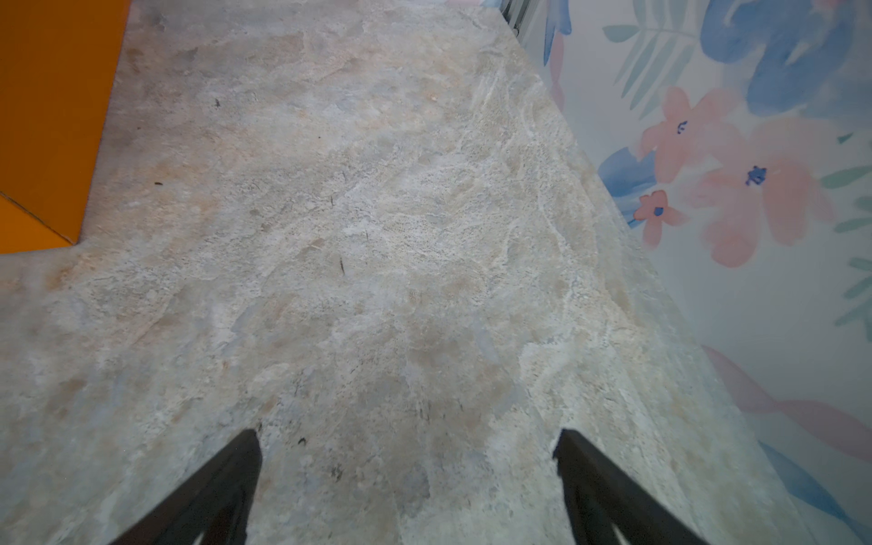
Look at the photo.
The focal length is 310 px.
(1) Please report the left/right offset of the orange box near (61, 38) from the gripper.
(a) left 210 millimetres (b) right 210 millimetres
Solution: (a) left 210 millimetres
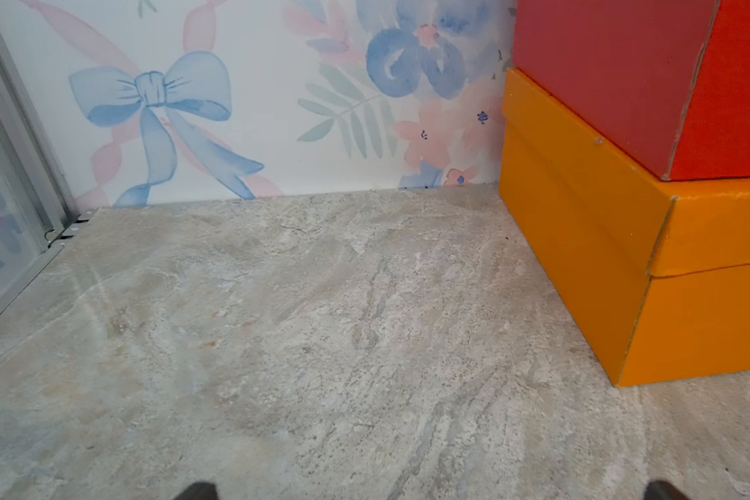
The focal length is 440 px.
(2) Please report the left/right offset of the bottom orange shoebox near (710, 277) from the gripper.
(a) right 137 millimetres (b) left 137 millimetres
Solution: (a) right 137 millimetres
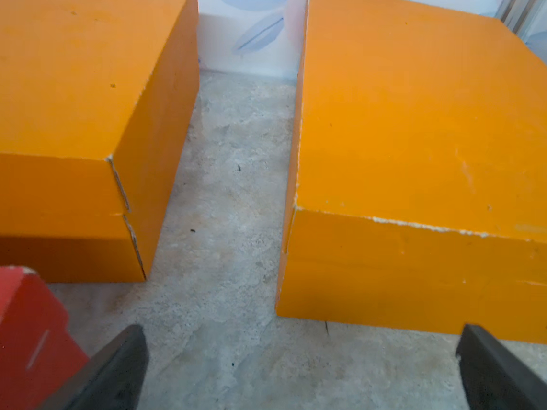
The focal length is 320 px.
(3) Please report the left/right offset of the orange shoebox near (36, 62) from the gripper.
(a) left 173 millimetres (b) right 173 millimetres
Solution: (a) left 173 millimetres
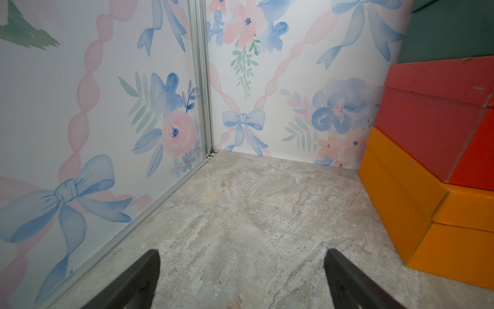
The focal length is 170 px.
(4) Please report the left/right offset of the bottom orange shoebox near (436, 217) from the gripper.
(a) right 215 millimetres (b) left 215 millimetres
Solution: (a) right 215 millimetres
